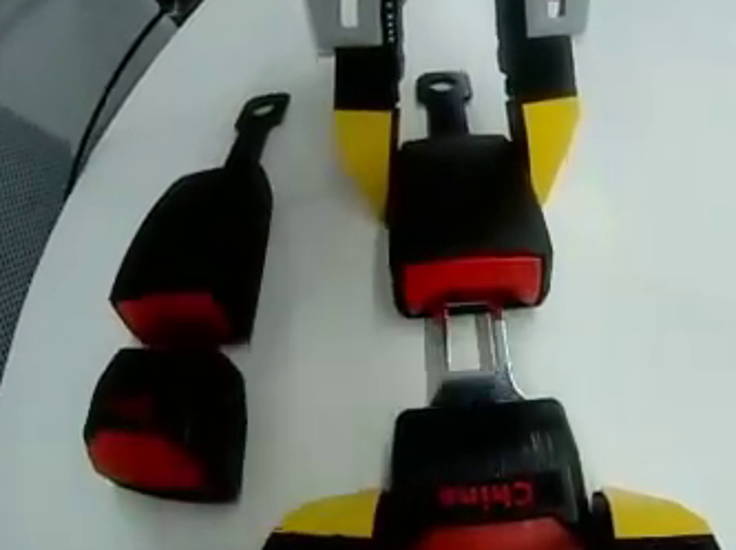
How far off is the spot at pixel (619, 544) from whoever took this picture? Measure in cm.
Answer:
7 centimetres.
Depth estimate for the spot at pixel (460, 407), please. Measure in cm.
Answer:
Around 12 centimetres.
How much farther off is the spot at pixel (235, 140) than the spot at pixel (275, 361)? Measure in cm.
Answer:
8 centimetres, approximately.
